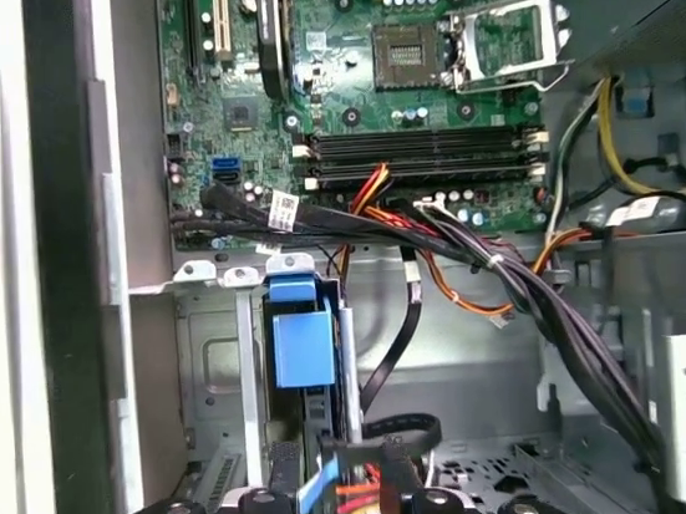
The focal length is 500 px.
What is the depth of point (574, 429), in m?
0.313
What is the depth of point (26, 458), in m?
0.330
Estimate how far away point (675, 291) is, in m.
0.216
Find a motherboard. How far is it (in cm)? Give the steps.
Location: (310, 74)
Edges: (164, 99), (538, 99)
Size in pixels = 538 - 164 = 374 px
True size ~ 24.1 cm
Distance = focal length * true size / size in pixels = 500 * 24.1 / 374 = 32.2 cm
